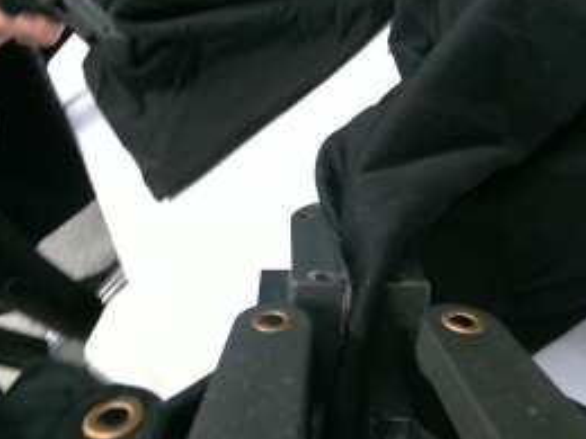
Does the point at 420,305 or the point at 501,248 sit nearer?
the point at 420,305

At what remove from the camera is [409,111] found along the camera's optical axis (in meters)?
0.117

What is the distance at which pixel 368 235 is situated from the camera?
0.091 m

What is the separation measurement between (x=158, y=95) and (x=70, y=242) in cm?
143.8

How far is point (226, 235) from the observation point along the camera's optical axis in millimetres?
231

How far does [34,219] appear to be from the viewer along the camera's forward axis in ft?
4.476

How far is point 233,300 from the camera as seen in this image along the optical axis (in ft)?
0.688

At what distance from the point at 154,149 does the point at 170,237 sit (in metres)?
0.067

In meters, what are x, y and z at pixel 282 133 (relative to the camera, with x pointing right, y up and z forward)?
(-0.005, 0.042, 0.239)

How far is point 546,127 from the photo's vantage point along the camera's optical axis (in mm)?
126

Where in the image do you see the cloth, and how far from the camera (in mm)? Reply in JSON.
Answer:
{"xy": [368, 242], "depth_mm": 90}

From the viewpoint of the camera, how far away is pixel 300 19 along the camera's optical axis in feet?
0.868

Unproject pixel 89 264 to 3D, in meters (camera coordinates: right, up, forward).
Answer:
(-0.618, -0.136, 1.479)

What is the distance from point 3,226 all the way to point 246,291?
0.370m

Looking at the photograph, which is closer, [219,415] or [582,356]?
[219,415]

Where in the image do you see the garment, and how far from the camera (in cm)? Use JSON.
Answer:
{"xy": [542, 104], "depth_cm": 12.4}

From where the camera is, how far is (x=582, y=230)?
0.124 m
